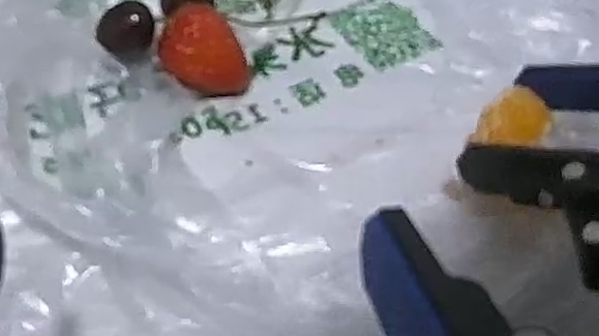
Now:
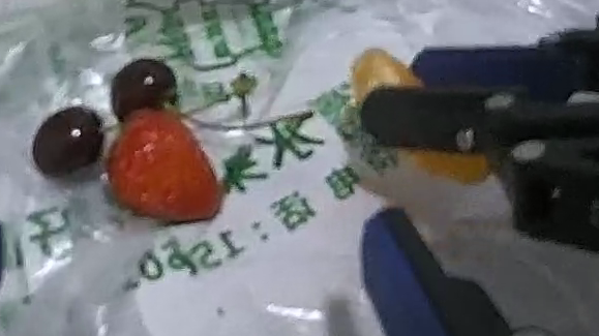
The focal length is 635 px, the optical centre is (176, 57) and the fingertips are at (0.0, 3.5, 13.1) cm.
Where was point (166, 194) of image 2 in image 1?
[206, 67]
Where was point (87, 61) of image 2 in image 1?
out of view
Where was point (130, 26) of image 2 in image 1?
out of view
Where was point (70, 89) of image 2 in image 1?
out of view
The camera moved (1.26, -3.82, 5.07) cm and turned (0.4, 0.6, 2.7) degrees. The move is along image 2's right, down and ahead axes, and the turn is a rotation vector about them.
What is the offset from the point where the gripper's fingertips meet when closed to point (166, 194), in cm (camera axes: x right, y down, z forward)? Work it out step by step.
In image 1: (206, 67)
Lens distortion: small
With the camera's turn undone = (206, 67) rotated by (-0.4, -0.6, -2.7) degrees = (200, 70)
Disparity in y = 70 - 194 = -124 px
Pixels from centre = 70 - 57 = 13 px
Depth = (focal length * move down - pixels from centre * move ahead) / disparity = (635 * (-3.82) - 13 * 5.07) / (-124) = (-2425.7 - 65.91) / (-124) = -2491.61 / (-124) = 20.1 cm
Right of the camera = (x - centre x) * depth / focal length = (166 - 176) * 20.1 / 635 = -0.3 cm
Down from the camera = (y - centre y) * depth / focal length = (194 - 57) * 20.1 / 635 = 4.3 cm
From the fingertips = (right, down, depth) - fingertips = (-0.3, 4.3, 20.1) - (0.0, 3.5, 13.1) = (-0.3, 0.8, 7.0) cm
Between the fingers? no
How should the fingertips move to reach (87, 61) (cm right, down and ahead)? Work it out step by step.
In image 1: out of view, so can't triangulate
Estimated depth ~ 24.6 cm
Right of the camera = (x - centre x) * depth / focal length = (87 - 176) * 24.6 / 635 = -3.4 cm
Down from the camera = (y - centre y) * depth / focal length = (61 - 57) * 24.6 / 635 = 0.2 cm
From the fingertips = (right, down, depth) - fingertips = (-3.4, 0.2, 24.6) - (0.0, 3.5, 13.1) = (-3.4, -3.3, 11.5) cm
Between the fingers? no
